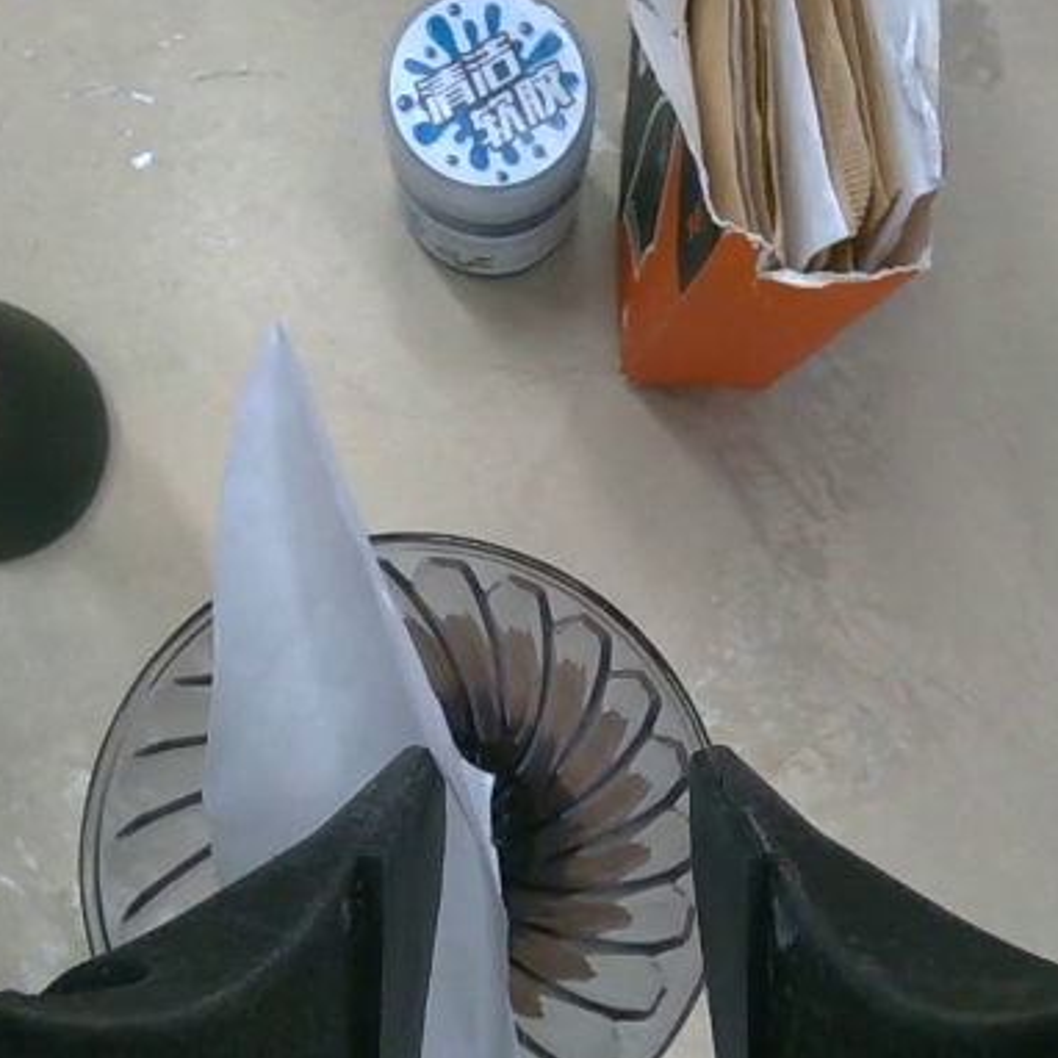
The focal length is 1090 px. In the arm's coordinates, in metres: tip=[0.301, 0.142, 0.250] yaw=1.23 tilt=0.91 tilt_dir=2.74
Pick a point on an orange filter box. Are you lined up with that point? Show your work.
Orange filter box: at (707, 311)
Going straight down, the gripper lands at: (545, 740)
Error right in the image ≈ 0.052 m
Error up in the image ≈ 0.114 m
Image right, in the arm's axes = (cos(yaw), sin(yaw)) = (cos(1.23), sin(1.23)) = (0.334, 0.942)
Image up, in the arm's axes = (-sin(yaw), cos(yaw)) = (-0.942, 0.334)
Move = error right × image right + error up × image up = 0.052 × (0.334, 0.942) + 0.114 × (-0.942, 0.334) = (-0.090, 0.087) m
Target = tip + move = (0.301, 0.142) + (-0.090, 0.087) = (0.211, 0.229) m
Distance to move = √((-0.090)² + 0.087²) = 0.125 m
Lined up (within 0.02 m)? 0.125 ≥ 0.02, so no
